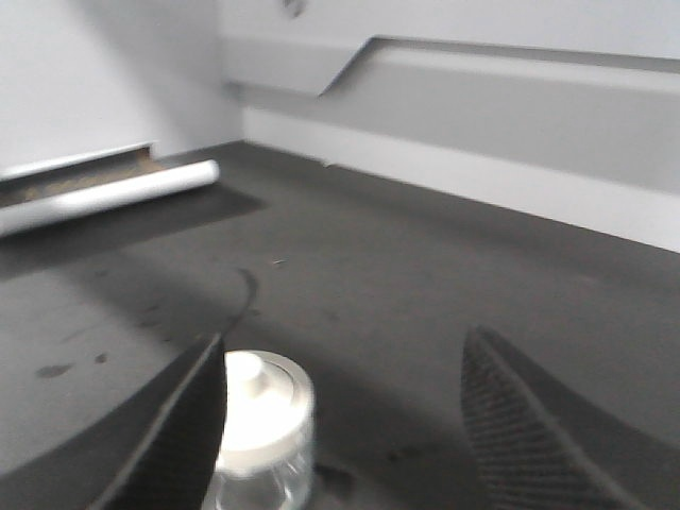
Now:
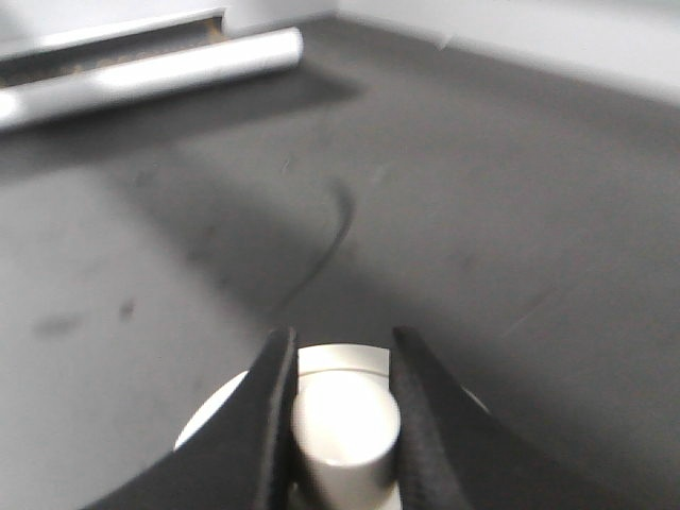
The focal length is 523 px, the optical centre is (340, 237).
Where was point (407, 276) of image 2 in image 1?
[292, 328]
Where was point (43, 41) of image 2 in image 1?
[4, 172]
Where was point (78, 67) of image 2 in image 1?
[30, 190]
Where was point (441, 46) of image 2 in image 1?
[326, 164]
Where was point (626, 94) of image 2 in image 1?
[452, 201]
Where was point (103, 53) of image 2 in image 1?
[52, 178]
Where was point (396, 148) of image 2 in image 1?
[289, 245]
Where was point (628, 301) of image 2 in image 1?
[427, 333]
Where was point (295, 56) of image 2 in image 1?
[213, 177]
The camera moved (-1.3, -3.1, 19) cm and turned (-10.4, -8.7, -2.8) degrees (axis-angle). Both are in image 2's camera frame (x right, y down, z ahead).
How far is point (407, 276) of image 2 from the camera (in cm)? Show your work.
In image 1: (292, 328)
Lens distortion: small
With the camera's turn undone = (292, 328) rotated by (10.4, 8.7, 2.8) degrees = (370, 231)
Disparity in y = 231 - 276 = -45 px
Pixels from centre = 231 - 237 = -6 px
Depth = (focal length · move down - pixels from centre · move ahead) / disparity = (523 · (-3.1) - (-6) · 19) / (-45) = (-1621.3 - (-114)) / (-45) = -1507.3 / (-45) = 33.5 cm
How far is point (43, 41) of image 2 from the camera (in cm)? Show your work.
In image 1: (4, 172)
Lens distortion: small
With the camera's turn undone = (4, 172) rotated by (10.4, 8.7, 2.8) degrees = (102, 68)
Disparity in x = 102 - 43 = 59 px
Pixels from centre = 102 - 340 = -238 px
Depth = (focal length · move right - pixels from centre · move ahead) / disparity = (523 · (-1.3) - (-238) · 19) / 59 = (-679.9 - (-4522)) / 59 = 3842.1 / 59 = 65.1 cm
